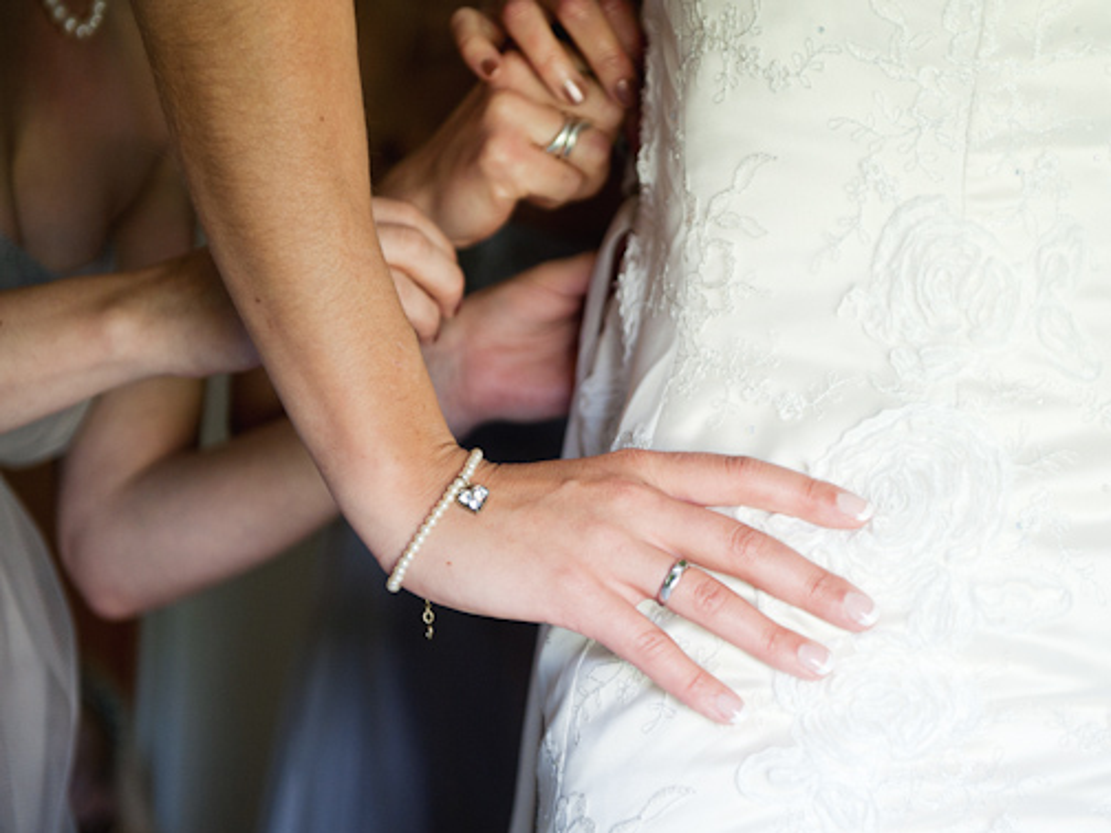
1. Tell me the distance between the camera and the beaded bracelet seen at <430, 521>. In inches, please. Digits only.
21.1
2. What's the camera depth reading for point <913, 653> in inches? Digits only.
18.8
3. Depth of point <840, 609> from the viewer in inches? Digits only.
18.8
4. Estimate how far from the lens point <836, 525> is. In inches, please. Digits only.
19.2
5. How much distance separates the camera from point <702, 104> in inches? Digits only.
20.5
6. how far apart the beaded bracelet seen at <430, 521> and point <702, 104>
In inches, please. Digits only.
6.9
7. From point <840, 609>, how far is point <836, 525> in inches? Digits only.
1.1
